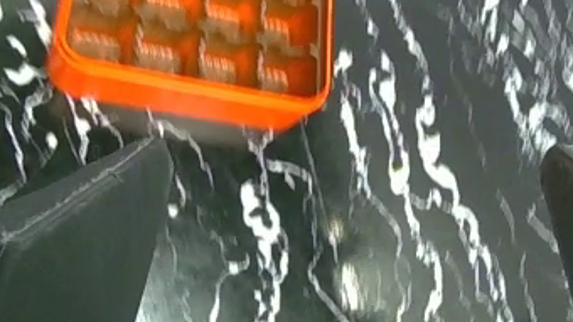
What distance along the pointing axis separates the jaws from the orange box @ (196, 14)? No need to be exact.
27 centimeters

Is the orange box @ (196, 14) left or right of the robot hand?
left

